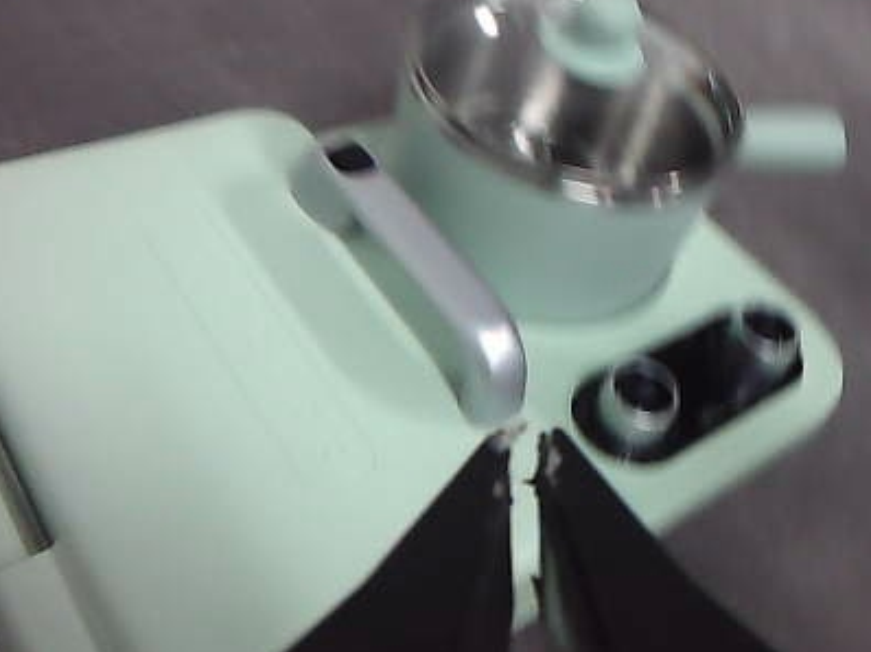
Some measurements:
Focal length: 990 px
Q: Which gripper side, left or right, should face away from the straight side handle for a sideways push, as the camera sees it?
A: left
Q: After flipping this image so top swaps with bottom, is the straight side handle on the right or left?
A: right
